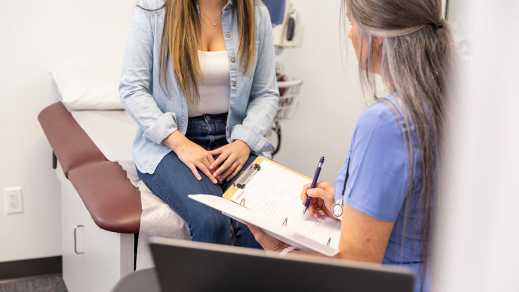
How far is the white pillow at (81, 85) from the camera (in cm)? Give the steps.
Edges: (50, 74), (119, 74)
Real size ≈ 25.7 cm
Apparent size = 119 − 50 = 69 px
Focal length ≈ 500 px
Distance from the camera = focal length × real size ÷ apparent size = 500 × 25.7 ÷ 69 = 186.2 cm
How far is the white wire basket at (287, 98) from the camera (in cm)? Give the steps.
Edges: (289, 77), (278, 121)
Real size ≈ 19.0 cm
Apparent size = √((289 − 278)² + (121 − 77)²) = 45 px
Distance from the camera = focal length × real size ÷ apparent size = 500 × 19.0 ÷ 45 = 211.1 cm
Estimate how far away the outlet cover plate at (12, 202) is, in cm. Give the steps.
Edges: (13, 186), (13, 214)
Real size ≈ 11.0 cm
Apparent size = 214 − 186 = 28 px
Distance from the camera = focal length × real size ÷ apparent size = 500 × 11.0 ÷ 28 = 196.4 cm
